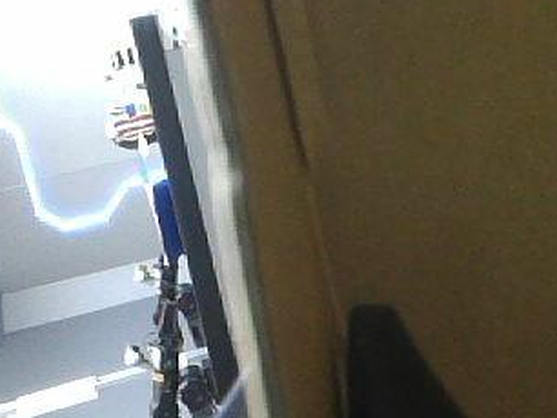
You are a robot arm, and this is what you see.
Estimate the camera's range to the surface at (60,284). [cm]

Approximately 422.6 cm.

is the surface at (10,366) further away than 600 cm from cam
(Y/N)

N.

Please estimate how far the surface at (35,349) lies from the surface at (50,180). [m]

Approximately 0.744 m.

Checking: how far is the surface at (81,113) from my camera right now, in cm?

Approximately 396.8 cm.

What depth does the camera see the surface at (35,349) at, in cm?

Approximately 409.0 cm.

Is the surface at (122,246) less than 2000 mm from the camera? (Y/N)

N.

